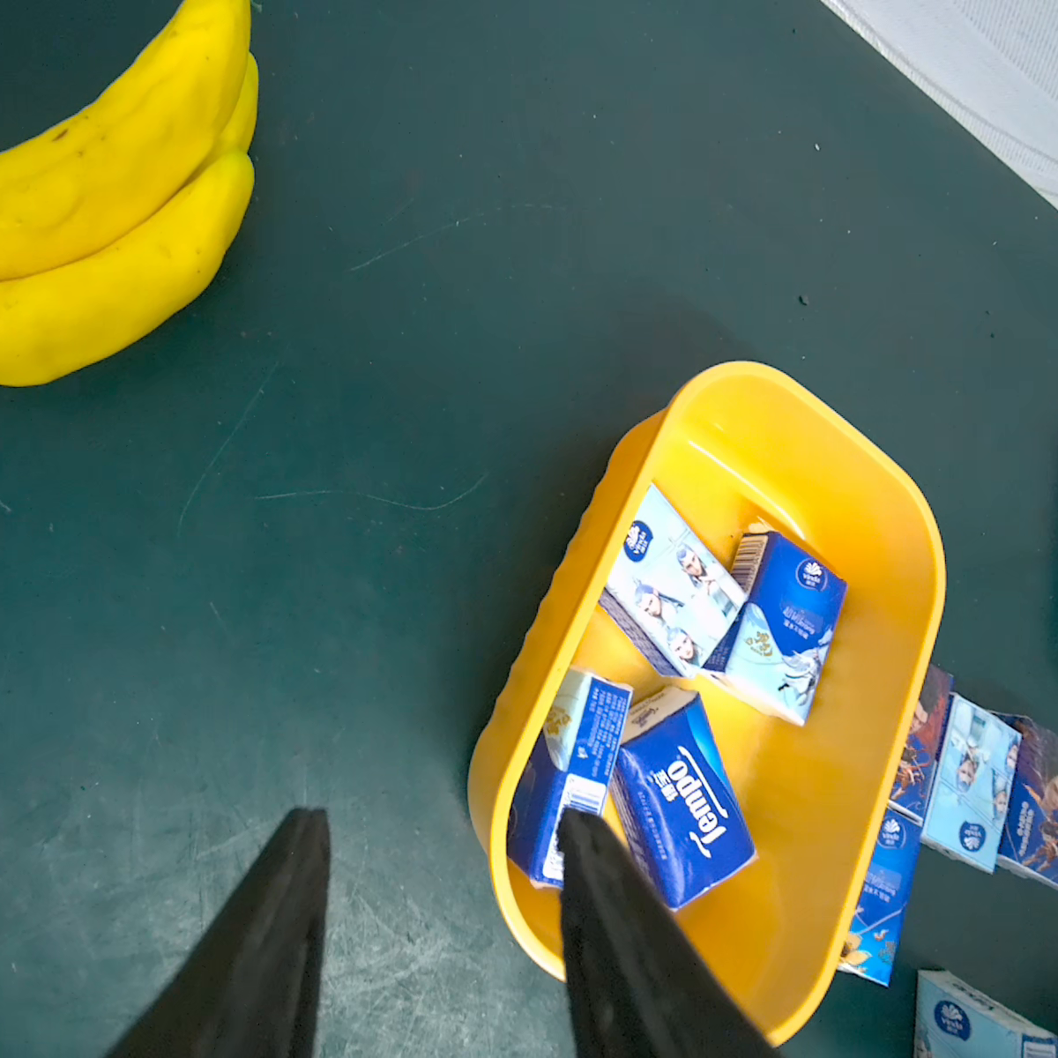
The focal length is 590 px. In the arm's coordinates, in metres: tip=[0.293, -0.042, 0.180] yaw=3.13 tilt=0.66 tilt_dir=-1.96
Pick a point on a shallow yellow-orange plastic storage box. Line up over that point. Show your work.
Shallow yellow-orange plastic storage box: pixel (746, 450)
Spot straight below the gripper: (338, 695)
Gap right in the image ≈ 0.205 m
Gap up in the image ≈ 0.110 m
Image right, in the arm's axes = (cos(yaw), sin(yaw)) = (cos(3.13), sin(3.13)) = (-1.000, 0.012)
Image up, in the arm's axes = (-sin(yaw), cos(yaw)) = (-0.012, -1.000)
Move = gap right · image right + gap up · image up = 0.205 · (-1.000, 0.012) + 0.110 · (-0.012, -1.000) = (-0.206, -0.108) m
Goal = tip + move = (0.293, -0.042) + (-0.206, -0.108) = (0.087, -0.150) m
Distance to move = √((-0.206)² + (-0.108)²) = 0.233 m
Already lined up (within 0.02 m)? 0.233 ≥ 0.02, so no
